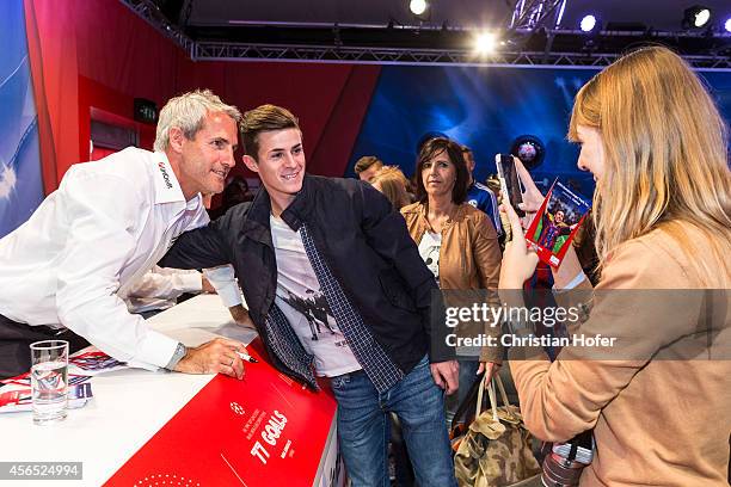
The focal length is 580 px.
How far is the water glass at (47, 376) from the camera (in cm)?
120.9
